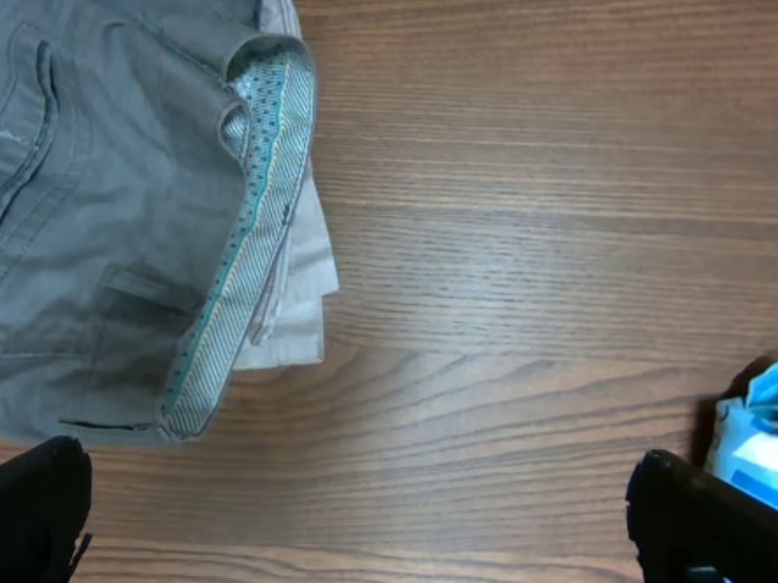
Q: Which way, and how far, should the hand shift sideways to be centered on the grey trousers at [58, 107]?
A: My estimate is 5.9 inches to the left.
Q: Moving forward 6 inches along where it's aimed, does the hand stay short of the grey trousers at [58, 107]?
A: Yes.
